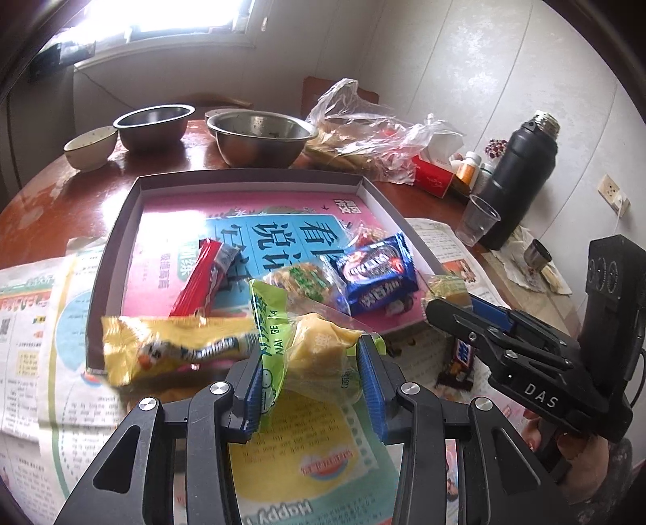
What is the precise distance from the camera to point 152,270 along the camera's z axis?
17.7cm

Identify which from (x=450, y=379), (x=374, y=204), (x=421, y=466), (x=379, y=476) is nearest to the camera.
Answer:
(x=421, y=466)

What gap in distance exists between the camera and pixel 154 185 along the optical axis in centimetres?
22.9

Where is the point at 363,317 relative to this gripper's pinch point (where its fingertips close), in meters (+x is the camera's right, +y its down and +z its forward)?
(0.037, -0.001, 0.068)

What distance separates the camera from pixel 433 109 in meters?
0.80

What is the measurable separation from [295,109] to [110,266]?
1345 millimetres

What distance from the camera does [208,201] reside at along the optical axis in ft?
0.84

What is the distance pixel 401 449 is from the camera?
0.470 ft

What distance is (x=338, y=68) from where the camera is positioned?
103.8cm

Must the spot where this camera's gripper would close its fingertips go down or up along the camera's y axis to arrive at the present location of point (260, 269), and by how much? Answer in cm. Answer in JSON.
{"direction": "up", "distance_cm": 4.0}

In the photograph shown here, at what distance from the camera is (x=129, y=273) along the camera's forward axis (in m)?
0.17

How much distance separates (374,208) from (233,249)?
0.669ft

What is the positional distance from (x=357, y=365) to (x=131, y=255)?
0.21m

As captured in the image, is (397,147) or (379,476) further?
(397,147)

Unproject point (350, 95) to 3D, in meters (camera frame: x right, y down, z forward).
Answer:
(0.054, -0.299, 0.329)

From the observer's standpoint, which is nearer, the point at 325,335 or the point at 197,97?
the point at 325,335

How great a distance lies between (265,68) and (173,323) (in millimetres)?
1331

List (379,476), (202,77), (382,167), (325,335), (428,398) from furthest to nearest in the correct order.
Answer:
(202,77) > (382,167) > (379,476) > (325,335) > (428,398)

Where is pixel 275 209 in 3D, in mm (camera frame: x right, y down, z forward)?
(-48, -77, 276)

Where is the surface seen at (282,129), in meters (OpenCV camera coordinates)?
(-0.064, -0.262, 0.387)

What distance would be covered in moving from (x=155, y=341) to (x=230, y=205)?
20.0 cm

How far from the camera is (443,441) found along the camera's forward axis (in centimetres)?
5.0

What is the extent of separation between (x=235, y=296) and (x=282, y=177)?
7.02 inches

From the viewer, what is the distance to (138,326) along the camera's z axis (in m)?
0.10

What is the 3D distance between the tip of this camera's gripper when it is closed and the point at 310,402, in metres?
0.06

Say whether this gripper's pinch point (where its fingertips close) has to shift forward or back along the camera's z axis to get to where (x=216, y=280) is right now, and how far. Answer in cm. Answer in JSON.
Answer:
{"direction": "forward", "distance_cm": 3.7}

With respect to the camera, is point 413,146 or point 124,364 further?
point 413,146
